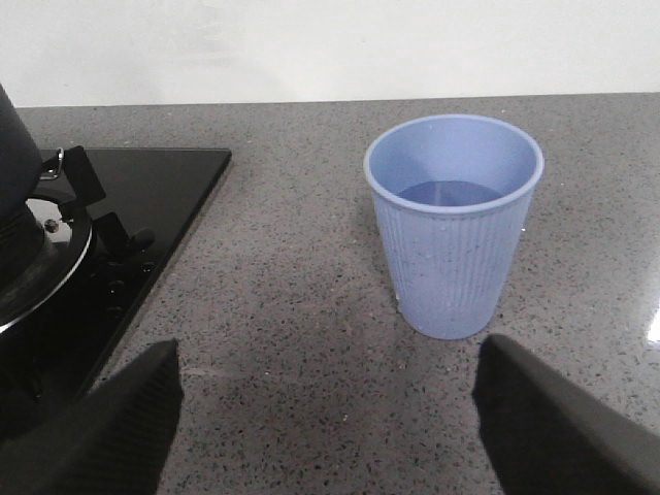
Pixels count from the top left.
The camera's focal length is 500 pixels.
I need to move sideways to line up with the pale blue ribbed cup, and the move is 54 mm right.
